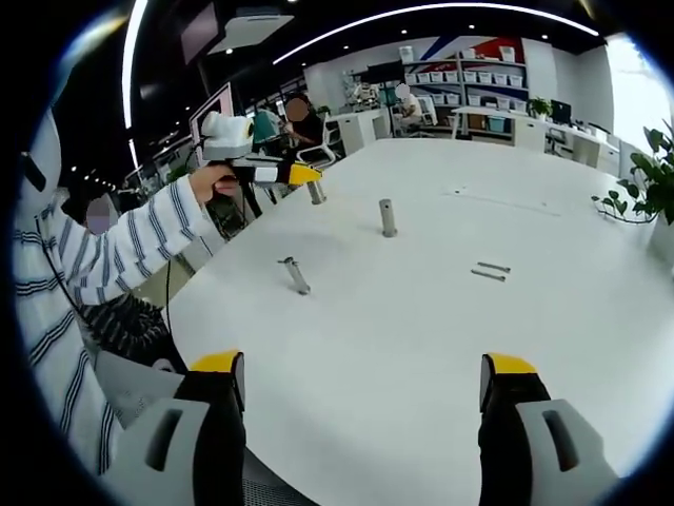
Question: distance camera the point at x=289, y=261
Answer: Roughly 28.7 centimeters

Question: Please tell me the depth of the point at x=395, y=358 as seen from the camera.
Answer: Roughly 21.9 centimeters

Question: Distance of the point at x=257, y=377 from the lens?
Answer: Roughly 22.9 centimeters

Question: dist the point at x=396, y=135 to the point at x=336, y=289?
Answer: Roughly 416.9 centimeters

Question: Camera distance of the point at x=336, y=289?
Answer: Roughly 31.8 centimeters

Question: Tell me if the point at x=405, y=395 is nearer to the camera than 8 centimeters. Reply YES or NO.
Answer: NO

